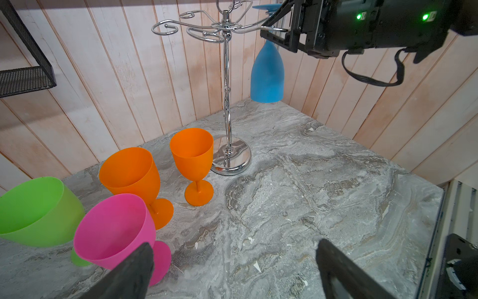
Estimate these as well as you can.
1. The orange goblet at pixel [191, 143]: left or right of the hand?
left
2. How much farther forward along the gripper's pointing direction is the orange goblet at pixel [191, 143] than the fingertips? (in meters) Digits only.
0.277
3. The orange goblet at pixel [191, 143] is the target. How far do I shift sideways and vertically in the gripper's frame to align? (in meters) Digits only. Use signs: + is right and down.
[-0.089, 0.058]
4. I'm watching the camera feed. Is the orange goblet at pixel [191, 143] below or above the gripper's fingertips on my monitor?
above
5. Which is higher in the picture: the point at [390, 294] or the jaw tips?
the jaw tips
